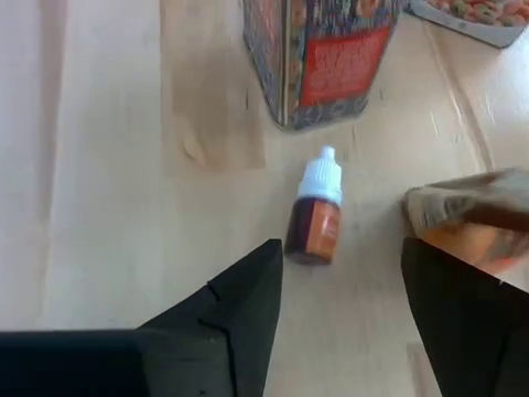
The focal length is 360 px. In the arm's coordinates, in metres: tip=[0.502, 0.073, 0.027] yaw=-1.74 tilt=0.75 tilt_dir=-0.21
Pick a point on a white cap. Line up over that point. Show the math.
White cap: at (321, 179)
Going straight down, the gripper lands at: (340, 277)
Gap right in the picture ≈ -0.009 m
Gap up in the picture ≈ 0.033 m
Picture right, in the arm's axes = (cos(yaw), sin(yaw)) = (cos(-1.74), sin(-1.74)) = (-0.168, -0.986)
Picture up, in the arm's axes = (-sin(yaw), cos(yaw)) = (0.986, -0.168)
Move = gap right × picture right + gap up × picture up = -0.009 × (-0.168, -0.986) + 0.033 × (0.986, -0.168) = (0.034, 0.003) m
New position = tip + move = (0.502, 0.073) + (0.034, 0.003) = (0.536, 0.076) m
Distance to move = √(0.034² + 0.003²) = 0.034 m
Lined up before the move (within 0.02 m)? 0.034 ≥ 0.02, so no
